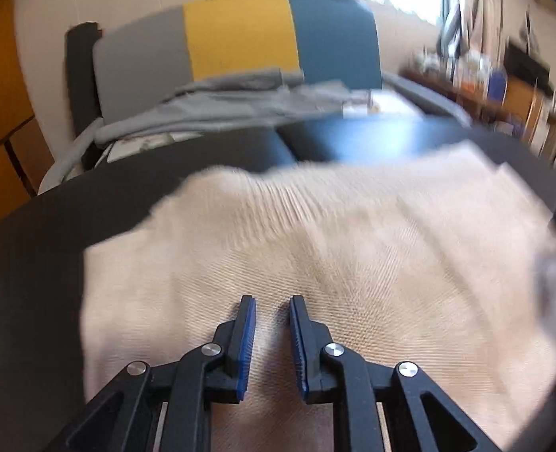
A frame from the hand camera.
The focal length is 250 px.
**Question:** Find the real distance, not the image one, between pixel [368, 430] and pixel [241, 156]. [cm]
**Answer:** I'd say 30.5cm.

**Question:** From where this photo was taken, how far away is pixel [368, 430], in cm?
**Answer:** Close to 4.0cm.

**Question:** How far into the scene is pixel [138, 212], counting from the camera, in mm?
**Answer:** 231mm from the camera.

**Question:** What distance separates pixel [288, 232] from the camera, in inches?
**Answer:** About 6.0in from the camera.

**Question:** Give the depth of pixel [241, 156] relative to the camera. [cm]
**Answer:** Maybe 30.4cm.

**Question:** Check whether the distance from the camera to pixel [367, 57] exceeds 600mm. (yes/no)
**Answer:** yes

